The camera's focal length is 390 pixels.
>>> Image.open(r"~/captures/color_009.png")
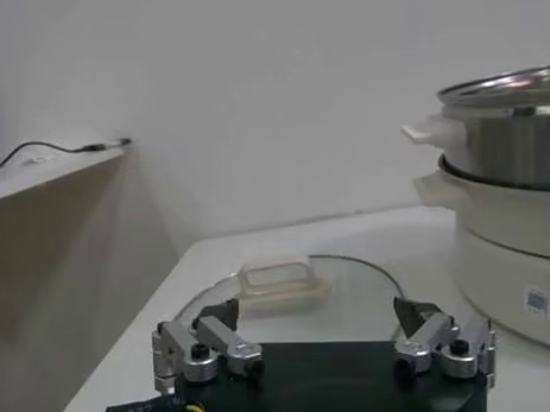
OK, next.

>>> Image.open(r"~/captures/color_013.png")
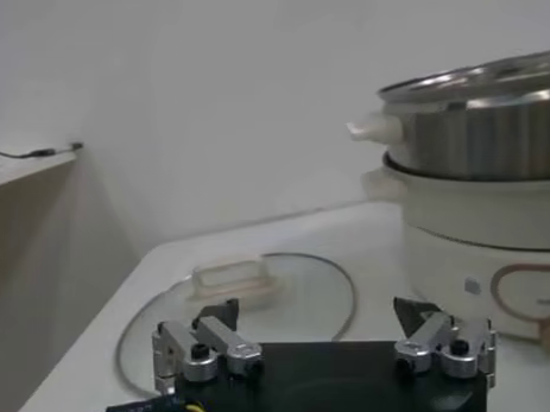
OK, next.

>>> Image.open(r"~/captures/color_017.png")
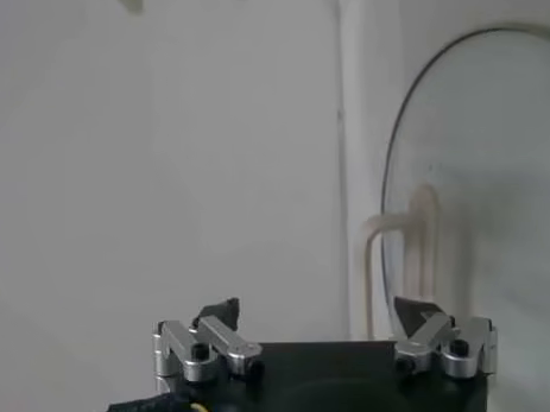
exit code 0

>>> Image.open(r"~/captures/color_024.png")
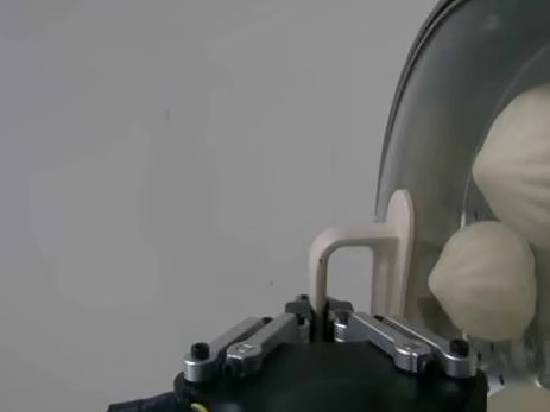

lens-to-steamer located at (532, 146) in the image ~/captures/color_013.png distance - 10 inches.
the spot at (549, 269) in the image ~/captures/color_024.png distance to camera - 8 inches.
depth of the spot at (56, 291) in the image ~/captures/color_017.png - 21 inches.
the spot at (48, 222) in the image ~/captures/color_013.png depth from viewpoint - 31 inches.
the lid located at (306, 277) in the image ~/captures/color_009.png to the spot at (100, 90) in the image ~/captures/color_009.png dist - 21 inches.
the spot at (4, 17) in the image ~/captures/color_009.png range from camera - 28 inches.
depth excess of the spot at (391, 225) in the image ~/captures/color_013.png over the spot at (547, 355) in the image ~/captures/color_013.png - 13 inches.
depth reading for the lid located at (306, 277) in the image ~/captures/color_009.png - 18 inches.
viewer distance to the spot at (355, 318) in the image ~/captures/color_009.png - 17 inches.
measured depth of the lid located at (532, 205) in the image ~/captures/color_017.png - 7 inches.
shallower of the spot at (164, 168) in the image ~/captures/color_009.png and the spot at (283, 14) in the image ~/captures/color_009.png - The spot at (283, 14) in the image ~/captures/color_009.png.
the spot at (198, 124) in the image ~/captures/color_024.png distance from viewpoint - 20 inches.
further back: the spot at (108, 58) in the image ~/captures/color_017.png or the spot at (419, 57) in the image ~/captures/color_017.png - The spot at (108, 58) in the image ~/captures/color_017.png.
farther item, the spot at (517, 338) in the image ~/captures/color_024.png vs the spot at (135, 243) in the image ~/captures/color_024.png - The spot at (135, 243) in the image ~/captures/color_024.png.
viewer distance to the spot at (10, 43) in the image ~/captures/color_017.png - 19 inches.
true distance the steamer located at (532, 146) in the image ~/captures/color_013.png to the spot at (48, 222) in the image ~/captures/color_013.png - 33 inches.
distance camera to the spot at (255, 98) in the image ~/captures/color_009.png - 28 inches.
